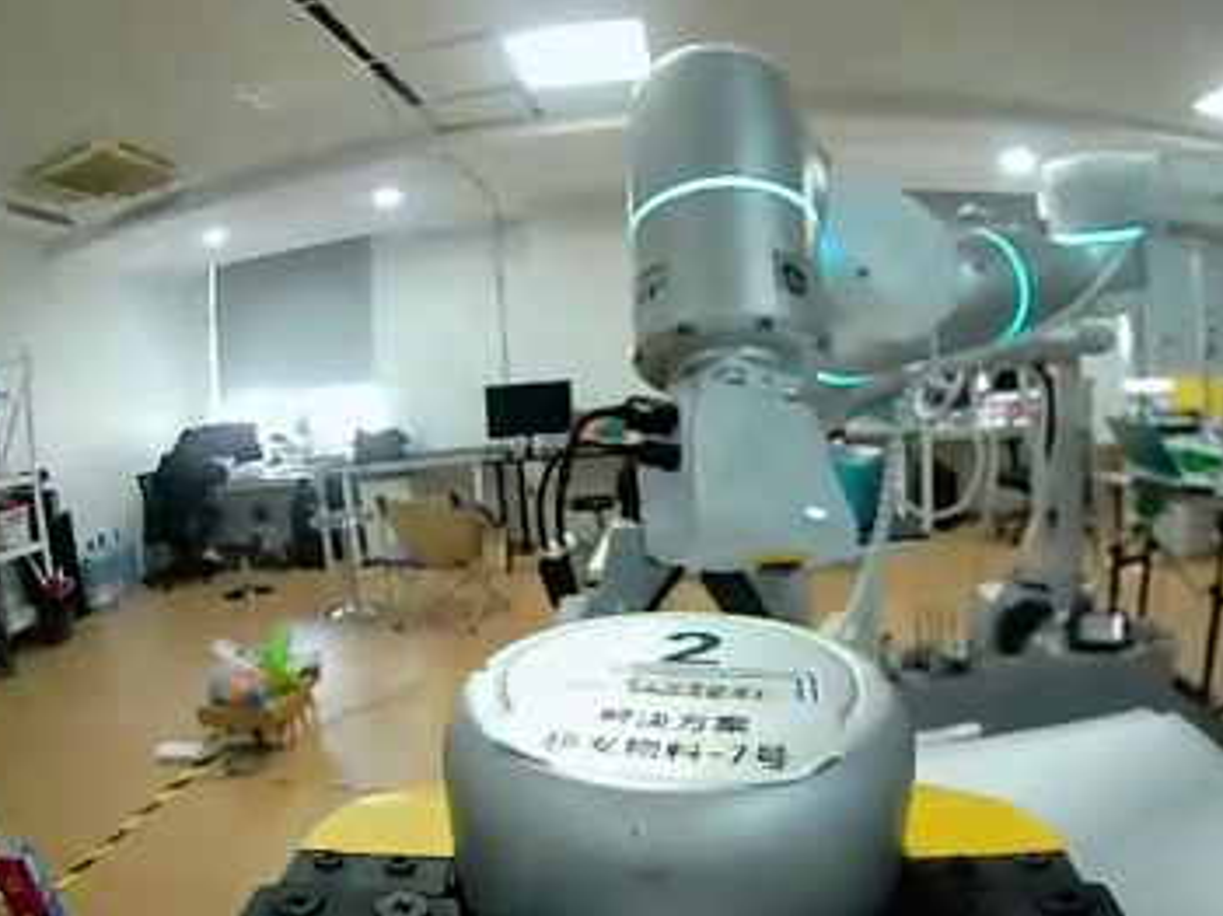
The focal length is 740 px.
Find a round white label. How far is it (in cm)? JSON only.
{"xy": [704, 704], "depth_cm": 7.4}
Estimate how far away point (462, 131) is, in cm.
360.8
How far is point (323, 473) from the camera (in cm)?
461.8
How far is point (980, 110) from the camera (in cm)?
359.9
